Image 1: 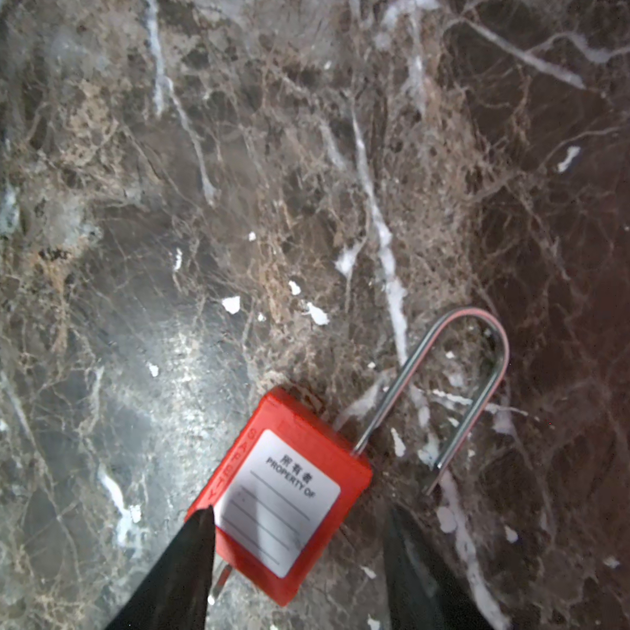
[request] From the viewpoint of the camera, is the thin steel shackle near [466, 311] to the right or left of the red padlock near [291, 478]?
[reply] right
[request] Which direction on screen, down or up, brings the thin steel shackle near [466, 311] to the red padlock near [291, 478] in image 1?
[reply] down
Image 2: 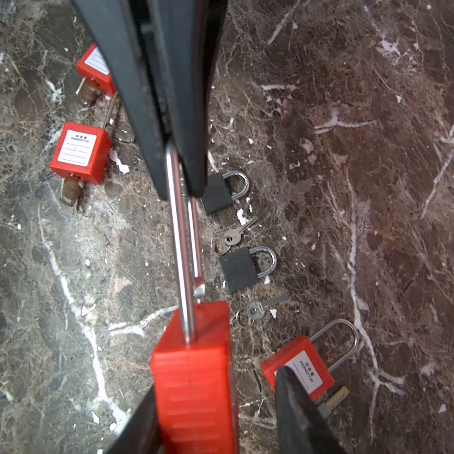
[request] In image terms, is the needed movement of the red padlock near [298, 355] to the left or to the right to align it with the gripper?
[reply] left
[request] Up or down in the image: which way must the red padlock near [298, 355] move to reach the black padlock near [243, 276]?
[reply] up
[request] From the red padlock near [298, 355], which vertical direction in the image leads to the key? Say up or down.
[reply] up
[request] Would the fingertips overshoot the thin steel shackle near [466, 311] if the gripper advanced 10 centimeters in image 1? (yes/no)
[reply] yes
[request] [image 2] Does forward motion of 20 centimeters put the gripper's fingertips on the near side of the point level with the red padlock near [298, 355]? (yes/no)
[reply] no
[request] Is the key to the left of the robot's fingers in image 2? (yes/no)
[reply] no
